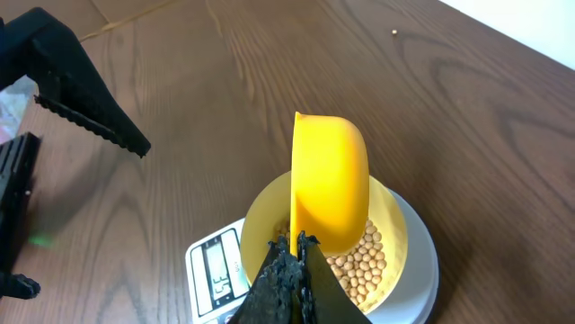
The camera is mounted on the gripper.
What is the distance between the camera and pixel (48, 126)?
553 millimetres.
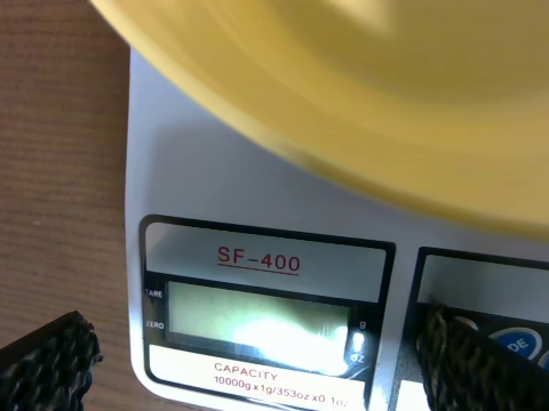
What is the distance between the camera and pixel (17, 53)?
125 millimetres.
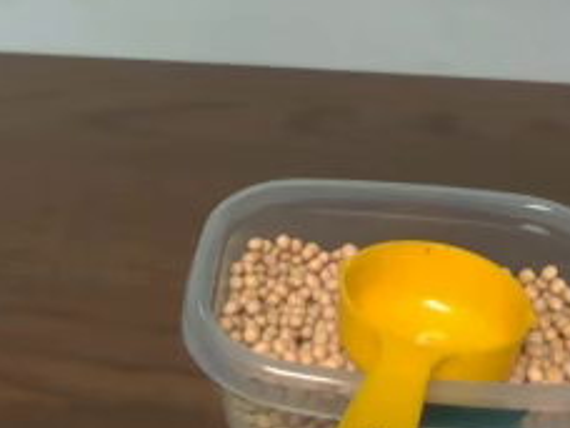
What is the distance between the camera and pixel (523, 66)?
615 millimetres.
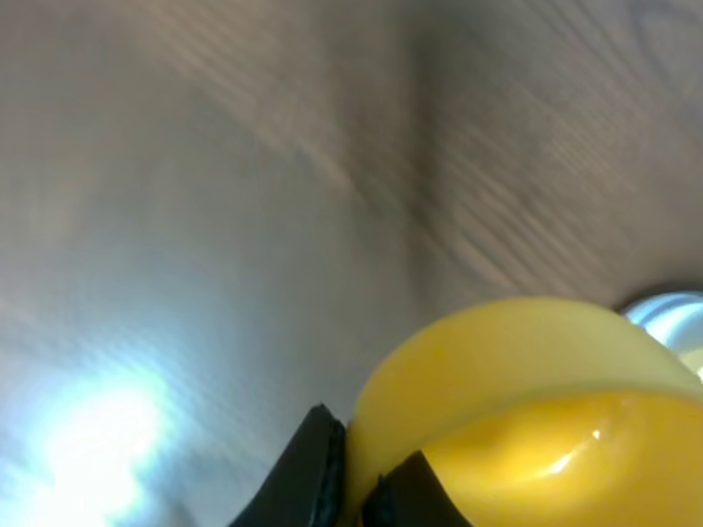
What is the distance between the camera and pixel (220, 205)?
321 millimetres.
